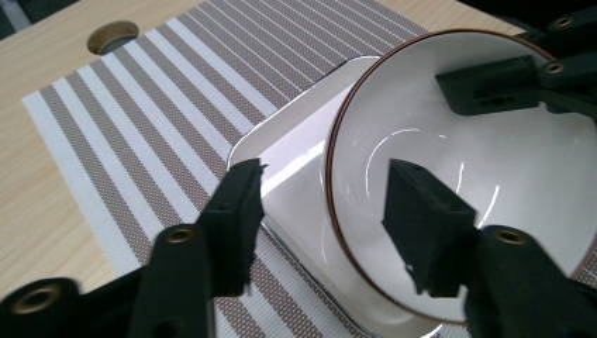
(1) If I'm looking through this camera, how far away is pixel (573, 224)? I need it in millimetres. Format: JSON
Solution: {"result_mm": 121}
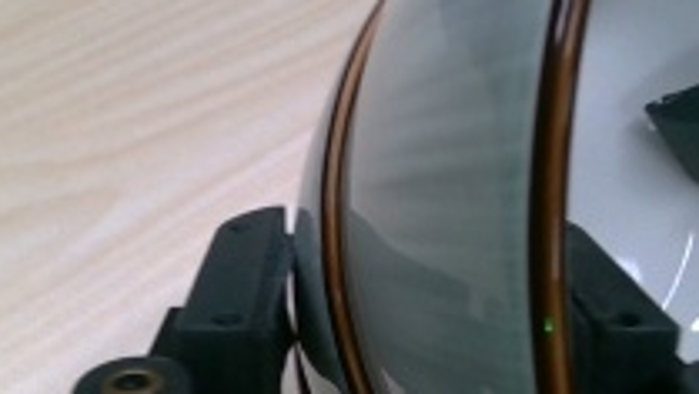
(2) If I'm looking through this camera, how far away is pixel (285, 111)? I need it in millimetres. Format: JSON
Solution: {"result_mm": 233}
